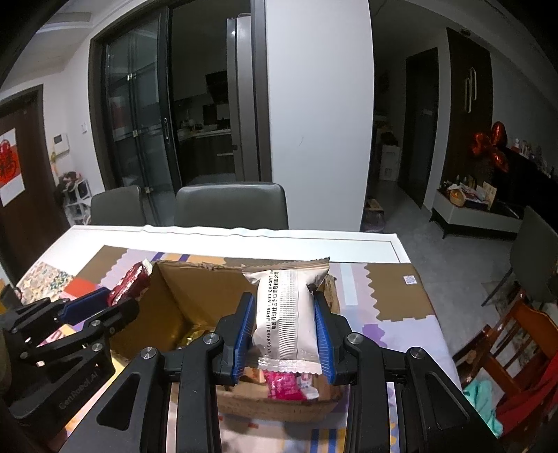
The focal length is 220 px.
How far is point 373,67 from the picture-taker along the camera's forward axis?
2.694 feet

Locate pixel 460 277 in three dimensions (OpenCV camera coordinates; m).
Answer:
(1.490, 0.310, 1.325)

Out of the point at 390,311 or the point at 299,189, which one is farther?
the point at 299,189

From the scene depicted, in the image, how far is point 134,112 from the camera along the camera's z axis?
115.8 cm

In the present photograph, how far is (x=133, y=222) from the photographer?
2.427 ft

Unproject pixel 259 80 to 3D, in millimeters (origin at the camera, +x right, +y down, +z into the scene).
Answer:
(-125, -891, 954)

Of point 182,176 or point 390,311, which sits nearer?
point 390,311

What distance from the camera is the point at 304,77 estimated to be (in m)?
0.922

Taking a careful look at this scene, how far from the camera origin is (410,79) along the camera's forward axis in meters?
2.022

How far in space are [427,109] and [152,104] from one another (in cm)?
292.7

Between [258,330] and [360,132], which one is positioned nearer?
[258,330]

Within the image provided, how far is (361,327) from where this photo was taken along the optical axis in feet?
1.089

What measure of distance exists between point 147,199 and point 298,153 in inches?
52.32

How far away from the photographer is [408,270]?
1.447 ft

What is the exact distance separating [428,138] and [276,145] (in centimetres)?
212.0

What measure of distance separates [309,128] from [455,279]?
158.7 centimetres

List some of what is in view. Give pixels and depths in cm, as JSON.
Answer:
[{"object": "silver-white snack packet", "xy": [287, 314], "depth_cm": 9.7}]

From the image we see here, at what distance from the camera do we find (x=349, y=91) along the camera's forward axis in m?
0.937
